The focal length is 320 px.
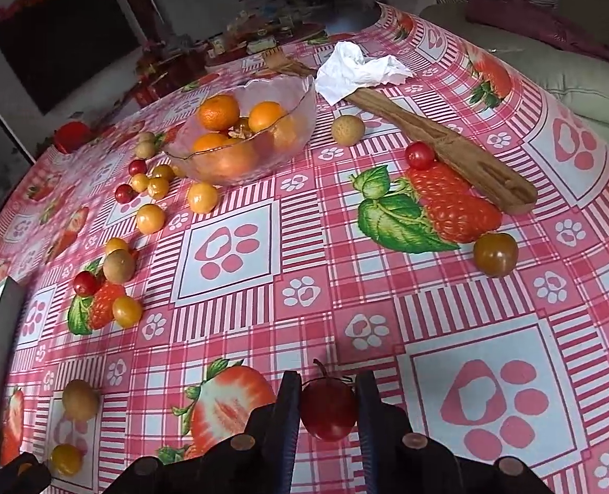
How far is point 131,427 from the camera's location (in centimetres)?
14.1

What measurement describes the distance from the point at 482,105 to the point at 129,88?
11.633ft

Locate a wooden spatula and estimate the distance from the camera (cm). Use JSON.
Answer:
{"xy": [444, 148], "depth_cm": 19.7}

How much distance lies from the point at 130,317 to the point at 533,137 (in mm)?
296

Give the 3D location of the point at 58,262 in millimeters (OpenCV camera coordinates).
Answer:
(-286, 3, 293)

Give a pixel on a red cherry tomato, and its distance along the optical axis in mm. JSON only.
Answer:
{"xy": [328, 411], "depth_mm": 96}

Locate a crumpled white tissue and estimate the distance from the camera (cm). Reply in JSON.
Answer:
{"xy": [360, 69], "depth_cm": 27.8}

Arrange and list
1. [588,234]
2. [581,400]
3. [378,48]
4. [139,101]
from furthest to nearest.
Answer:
[139,101] > [378,48] > [588,234] > [581,400]

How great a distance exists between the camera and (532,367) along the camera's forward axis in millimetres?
105

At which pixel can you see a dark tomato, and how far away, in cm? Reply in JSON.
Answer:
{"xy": [494, 254], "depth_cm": 12.9}

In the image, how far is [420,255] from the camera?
159 millimetres

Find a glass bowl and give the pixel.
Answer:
(302,96)

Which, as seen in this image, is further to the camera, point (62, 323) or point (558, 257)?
point (62, 323)

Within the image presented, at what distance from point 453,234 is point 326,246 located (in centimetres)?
7.1

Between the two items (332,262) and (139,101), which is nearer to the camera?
(332,262)

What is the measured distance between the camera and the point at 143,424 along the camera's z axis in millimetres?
140

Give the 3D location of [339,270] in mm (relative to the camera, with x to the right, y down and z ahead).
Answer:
(18, 12, 167)

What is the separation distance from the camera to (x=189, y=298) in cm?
18.9

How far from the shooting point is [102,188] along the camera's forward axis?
37.2 cm

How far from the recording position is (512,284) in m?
0.133

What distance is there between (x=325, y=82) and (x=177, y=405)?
303mm

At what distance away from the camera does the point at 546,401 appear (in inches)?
3.68
